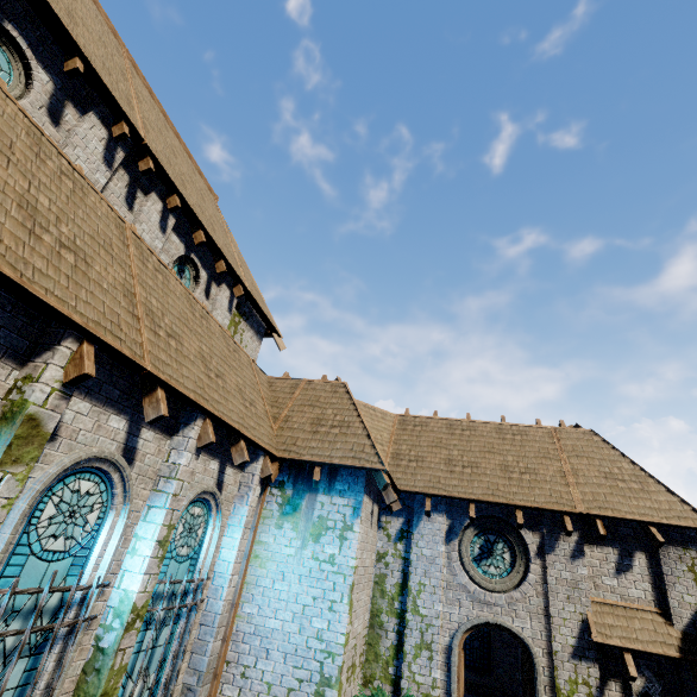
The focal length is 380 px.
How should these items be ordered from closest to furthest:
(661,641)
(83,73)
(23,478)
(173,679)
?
1. (23,478)
2. (173,679)
3. (83,73)
4. (661,641)

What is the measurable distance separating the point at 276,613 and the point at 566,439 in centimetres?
1092

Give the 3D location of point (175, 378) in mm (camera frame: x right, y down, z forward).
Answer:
(-3014, 526, 6734)

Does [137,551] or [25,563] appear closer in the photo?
[25,563]

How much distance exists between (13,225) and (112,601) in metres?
5.58

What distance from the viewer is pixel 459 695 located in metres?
10.0

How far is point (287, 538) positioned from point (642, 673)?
9460mm

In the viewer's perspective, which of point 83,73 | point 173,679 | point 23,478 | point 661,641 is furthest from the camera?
point 661,641

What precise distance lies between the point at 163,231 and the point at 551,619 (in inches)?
588

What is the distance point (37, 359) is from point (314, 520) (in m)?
7.46

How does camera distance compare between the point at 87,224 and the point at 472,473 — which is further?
the point at 472,473

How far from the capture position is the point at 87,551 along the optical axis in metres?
5.78

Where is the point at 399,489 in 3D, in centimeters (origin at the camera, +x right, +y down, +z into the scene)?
(163, 452, 1225)

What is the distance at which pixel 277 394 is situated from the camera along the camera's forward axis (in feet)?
43.2

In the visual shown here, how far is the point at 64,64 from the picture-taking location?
761 centimetres

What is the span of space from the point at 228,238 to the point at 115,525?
491 inches

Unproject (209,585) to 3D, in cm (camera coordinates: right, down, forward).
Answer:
(-308, 529, 867)

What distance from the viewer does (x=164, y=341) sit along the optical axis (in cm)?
702

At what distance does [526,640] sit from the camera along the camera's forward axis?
1010 cm

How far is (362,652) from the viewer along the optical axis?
10621 mm

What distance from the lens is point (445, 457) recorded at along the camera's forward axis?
13330 mm

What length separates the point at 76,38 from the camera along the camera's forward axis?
7.87 meters

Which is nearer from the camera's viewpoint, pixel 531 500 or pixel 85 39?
pixel 85 39
